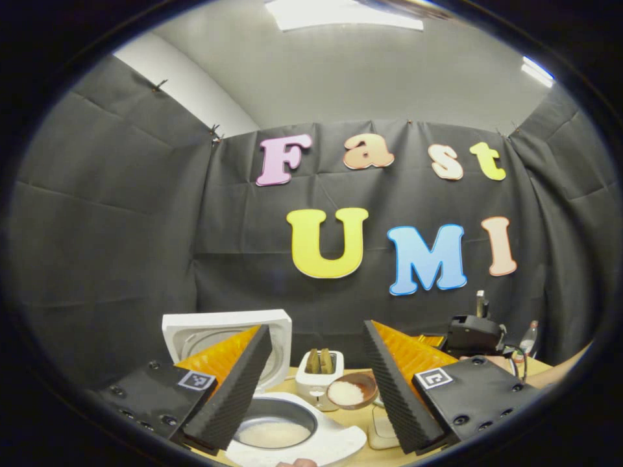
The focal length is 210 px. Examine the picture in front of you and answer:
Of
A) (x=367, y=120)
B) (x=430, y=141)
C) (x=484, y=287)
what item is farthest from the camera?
(x=367, y=120)

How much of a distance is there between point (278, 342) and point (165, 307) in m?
0.686

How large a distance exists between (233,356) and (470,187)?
1.172 m

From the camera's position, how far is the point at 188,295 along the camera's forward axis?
0.870 meters

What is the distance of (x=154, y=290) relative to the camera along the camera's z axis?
679mm

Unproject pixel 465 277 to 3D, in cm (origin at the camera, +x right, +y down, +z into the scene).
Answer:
(69.8, 22.6, 73.1)

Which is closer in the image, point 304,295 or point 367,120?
point 304,295

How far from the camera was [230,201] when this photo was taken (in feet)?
3.350

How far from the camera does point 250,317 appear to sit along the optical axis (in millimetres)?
356

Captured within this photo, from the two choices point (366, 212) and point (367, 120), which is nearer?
point (366, 212)

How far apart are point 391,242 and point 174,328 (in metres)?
0.838

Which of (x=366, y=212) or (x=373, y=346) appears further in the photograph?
(x=366, y=212)

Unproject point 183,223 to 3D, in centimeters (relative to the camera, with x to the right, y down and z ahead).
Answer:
(-64.8, -6.0, 91.2)

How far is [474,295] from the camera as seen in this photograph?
69.4 cm

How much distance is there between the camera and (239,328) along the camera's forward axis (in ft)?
1.074

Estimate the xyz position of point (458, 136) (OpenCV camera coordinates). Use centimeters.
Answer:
(87.5, -66.6, 87.9)

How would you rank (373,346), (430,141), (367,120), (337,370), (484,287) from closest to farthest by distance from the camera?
(373,346), (337,370), (484,287), (430,141), (367,120)

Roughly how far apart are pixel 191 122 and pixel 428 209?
1.404 meters

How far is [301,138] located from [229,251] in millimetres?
793

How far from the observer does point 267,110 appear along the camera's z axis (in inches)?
80.26

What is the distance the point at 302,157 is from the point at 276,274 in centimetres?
68.4

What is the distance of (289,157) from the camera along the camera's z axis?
104.0 cm

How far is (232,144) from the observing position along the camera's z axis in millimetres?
1137
